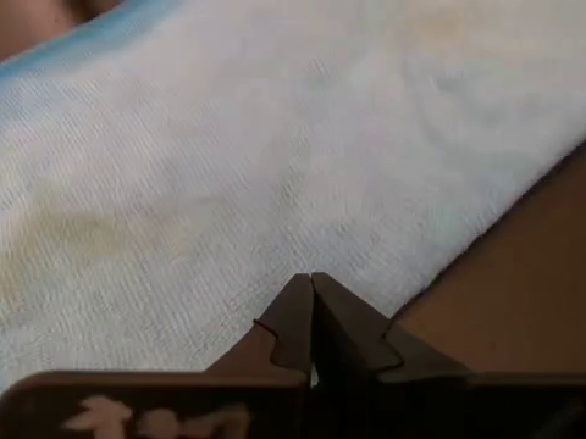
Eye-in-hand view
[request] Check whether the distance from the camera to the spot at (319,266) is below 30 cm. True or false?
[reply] true
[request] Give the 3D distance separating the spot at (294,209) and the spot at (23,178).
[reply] About 11.3 cm apart.
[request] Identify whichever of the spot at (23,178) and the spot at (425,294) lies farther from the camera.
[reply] The spot at (23,178) lies farther out.
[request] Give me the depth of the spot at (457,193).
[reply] Approximately 12.6 cm.
